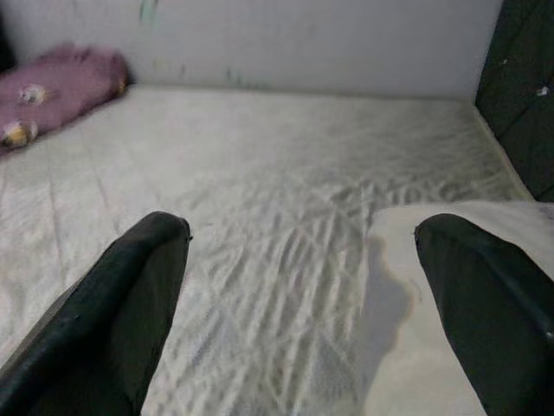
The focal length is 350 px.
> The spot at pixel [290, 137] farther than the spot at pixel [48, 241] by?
30.3 cm.
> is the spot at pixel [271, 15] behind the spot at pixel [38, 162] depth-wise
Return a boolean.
True
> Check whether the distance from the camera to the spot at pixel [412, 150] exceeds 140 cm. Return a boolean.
False
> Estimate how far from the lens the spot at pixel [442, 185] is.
72.1 cm.
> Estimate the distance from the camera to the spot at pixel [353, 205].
67.7 cm.
